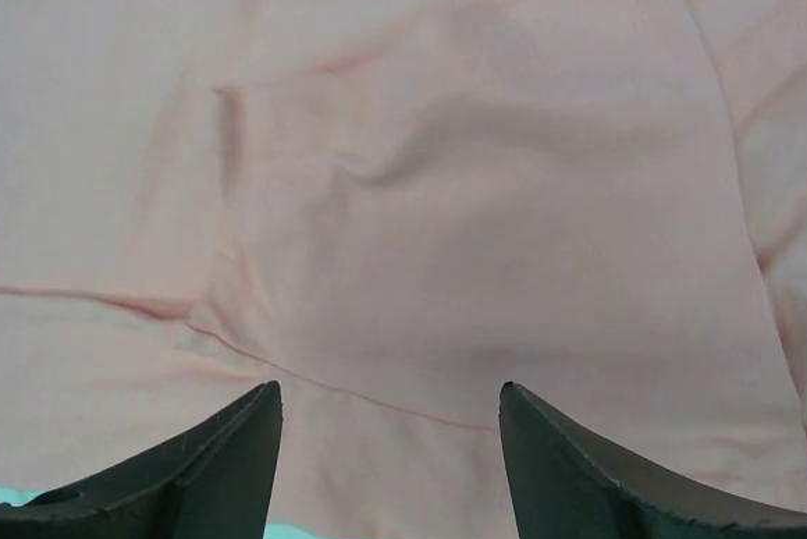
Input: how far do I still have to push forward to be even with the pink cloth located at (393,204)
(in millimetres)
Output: Approx. 88 mm.
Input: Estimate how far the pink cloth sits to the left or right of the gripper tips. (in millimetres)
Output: Estimate: 1 mm to the right.
